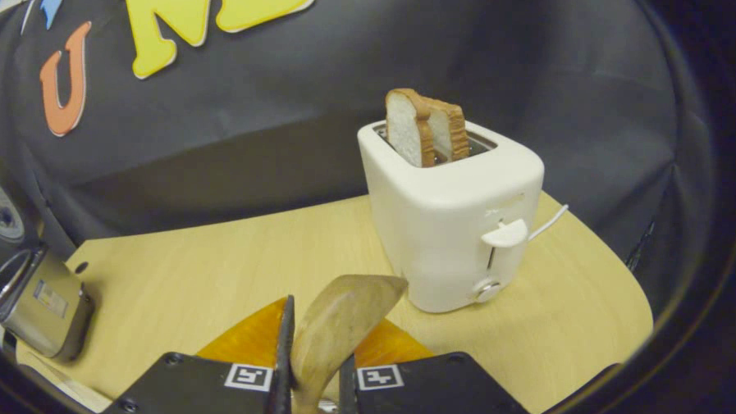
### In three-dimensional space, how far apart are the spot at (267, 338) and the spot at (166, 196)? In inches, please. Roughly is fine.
20

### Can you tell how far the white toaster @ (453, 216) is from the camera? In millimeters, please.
177

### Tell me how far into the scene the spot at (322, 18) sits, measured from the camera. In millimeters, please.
268

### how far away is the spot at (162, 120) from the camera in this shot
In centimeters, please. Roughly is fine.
34

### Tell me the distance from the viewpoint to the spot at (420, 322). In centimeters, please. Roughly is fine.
25

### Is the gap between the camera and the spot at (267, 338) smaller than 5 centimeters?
No

